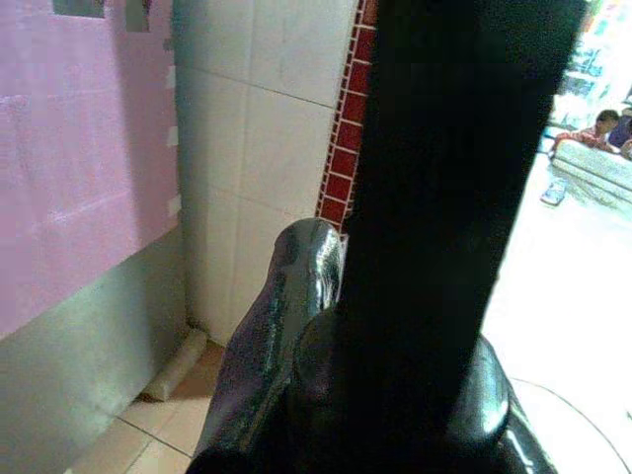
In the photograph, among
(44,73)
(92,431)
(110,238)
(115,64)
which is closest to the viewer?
(44,73)

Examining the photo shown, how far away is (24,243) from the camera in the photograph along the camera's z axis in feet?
1.719

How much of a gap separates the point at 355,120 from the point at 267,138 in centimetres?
18.7

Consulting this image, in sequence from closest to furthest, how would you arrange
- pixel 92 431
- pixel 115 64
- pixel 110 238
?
pixel 115 64, pixel 110 238, pixel 92 431

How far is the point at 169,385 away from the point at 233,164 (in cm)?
56.6

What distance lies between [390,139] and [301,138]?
73.2 centimetres

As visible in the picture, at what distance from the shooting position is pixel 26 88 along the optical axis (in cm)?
47.0

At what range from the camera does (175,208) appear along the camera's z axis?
0.818m

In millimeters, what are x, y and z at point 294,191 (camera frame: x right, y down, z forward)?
(-47, -90, 820)

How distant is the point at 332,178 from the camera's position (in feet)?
2.522

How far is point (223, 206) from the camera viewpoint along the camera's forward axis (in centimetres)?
91.5

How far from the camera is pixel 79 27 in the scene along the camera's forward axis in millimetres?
510

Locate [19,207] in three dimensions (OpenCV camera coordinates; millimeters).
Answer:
(-373, -35, 503)

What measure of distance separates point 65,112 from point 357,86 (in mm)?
429

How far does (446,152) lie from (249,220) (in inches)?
34.37

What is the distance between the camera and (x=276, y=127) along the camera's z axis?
0.771m

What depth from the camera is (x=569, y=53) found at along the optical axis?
0.046 m

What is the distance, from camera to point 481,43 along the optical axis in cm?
4.6

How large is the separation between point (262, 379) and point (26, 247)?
0.601 m

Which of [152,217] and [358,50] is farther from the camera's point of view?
[152,217]

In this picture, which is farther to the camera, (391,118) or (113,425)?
(113,425)

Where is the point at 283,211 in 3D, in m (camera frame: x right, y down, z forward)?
(-0.072, -0.050, 0.854)
